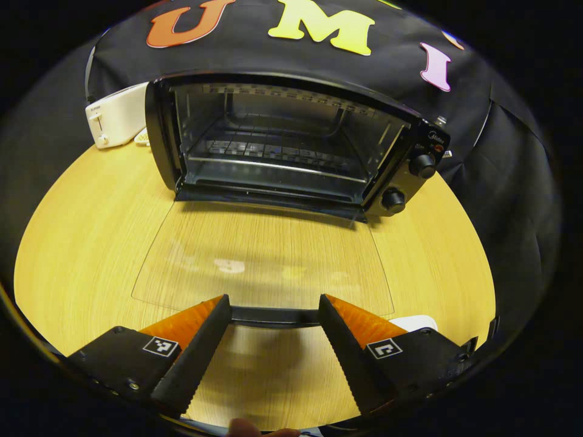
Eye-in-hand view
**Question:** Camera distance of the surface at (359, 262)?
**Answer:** ~221 millimetres

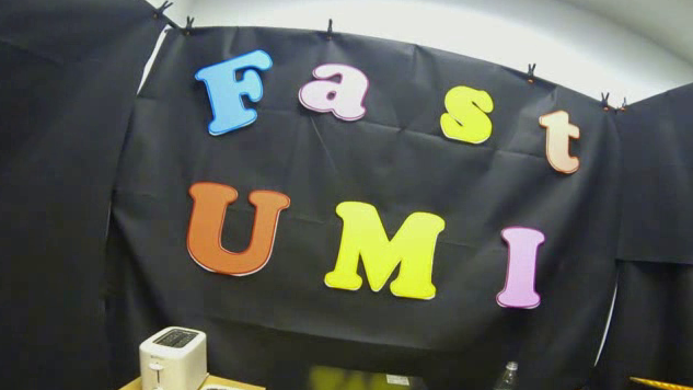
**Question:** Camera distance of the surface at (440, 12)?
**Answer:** ~1201 millimetres

